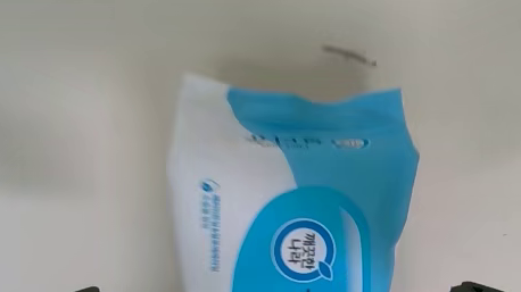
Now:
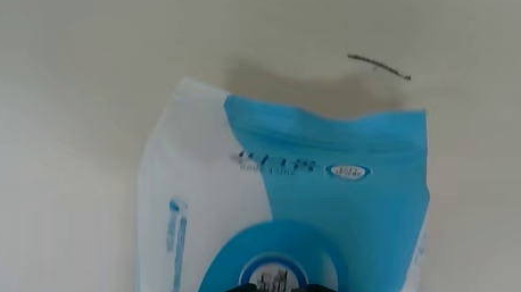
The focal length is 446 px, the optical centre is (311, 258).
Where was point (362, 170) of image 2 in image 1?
[361, 141]
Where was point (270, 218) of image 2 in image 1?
[294, 186]
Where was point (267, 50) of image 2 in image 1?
[253, 46]
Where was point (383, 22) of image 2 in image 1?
[350, 17]
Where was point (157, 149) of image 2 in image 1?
[186, 141]
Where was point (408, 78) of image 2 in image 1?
[374, 65]
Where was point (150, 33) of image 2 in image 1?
[141, 36]
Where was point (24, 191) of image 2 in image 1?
[22, 199]
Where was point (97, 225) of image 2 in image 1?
[102, 224]
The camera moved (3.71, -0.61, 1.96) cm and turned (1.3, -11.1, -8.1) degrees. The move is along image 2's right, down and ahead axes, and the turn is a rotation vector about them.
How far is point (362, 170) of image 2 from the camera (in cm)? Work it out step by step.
Same point in image 1: (361, 141)
Lens distortion: small
Without the rotation = (361, 141) rotated by (-1.3, 11.1, 8.1) degrees = (467, 161)
Shift in x = 467 - 362 = 105 px
Pixels from centre = 467 - 311 = 156 px
Depth = (focal length * move right - pixels from centre * move ahead) / shift = (446 * 3.71 - 156 * 1.96) / 105 = (1654.66 - 305.76) / 105 = 1348.9 / 105 = 12.8 cm
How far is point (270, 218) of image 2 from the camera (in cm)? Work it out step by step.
Same point in image 1: (294, 186)
Lens distortion: small
Without the rotation = (294, 186) rotated by (-1.3, 11.1, 8.1) degrees = (390, 200)
Shift in x = 390 - 270 = 120 px
Pixels from centre = 390 - 311 = 79 px
Depth = (focal length * move right - pixels from centre * move ahead) / shift = (446 * 3.71 - 79 * 1.96) / 120 = (1654.66 - 154.84) / 120 = 1499.82 / 120 = 12.5 cm
